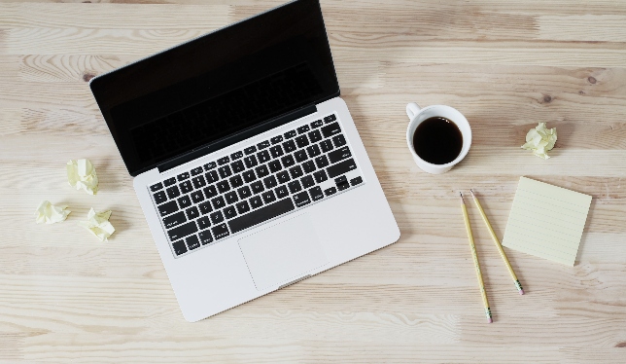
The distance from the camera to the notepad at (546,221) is 1.30 m.
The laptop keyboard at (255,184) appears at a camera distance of 1.29 m.
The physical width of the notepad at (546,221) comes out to 0.10 m.
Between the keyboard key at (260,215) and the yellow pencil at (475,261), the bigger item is the yellow pencil.
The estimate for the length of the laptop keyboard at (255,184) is 0.27 m.
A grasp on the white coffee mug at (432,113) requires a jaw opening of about 0.09 m.
